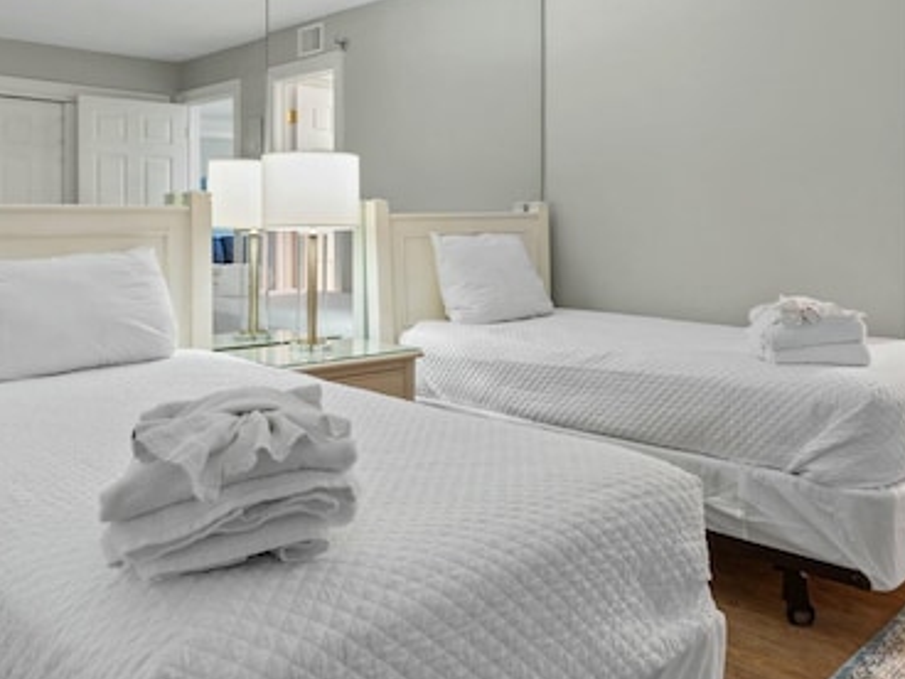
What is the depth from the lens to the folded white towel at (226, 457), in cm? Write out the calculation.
Opposite edges: (101, 499), (355, 443)
Actual span across the line of sight ≈ 34.7 cm
Apparent span = √((355 − 101)² + (499 − 443)²) = 260 px
Focal length ≈ 850 px
Distance from the camera = focal length × actual span ÷ apparent span = 850 × 34.7 ÷ 260 = 113.4 cm
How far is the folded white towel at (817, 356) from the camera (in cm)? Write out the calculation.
Opposite edges: (763, 355), (870, 355)
Actual span across the line of sight ≈ 31.5 cm
Apparent span = 870 − 763 = 107 px
Distance from the camera = focal length × actual span ÷ apparent span = 850 × 31.5 ÷ 107 = 250.2 cm
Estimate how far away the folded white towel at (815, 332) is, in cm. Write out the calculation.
Opposite edges: (752, 335), (867, 329)
Actual span across the line of sight ≈ 34.7 cm
Apparent span = √((867 − 752)² + (335 − 329)²) = 115 px
Distance from the camera = focal length × actual span ÷ apparent span = 850 × 34.7 ÷ 115 = 256.5 cm
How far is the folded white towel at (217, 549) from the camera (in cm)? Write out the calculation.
Opposite edges: (122, 565), (335, 531)
Actual span across the line of sight ≈ 27.3 cm
Apparent span = √((335 − 122)² + (565 − 531)²) = 216 px
Distance from the camera = focal length × actual span ÷ apparent span = 850 × 27.3 ÷ 216 = 107.4 cm
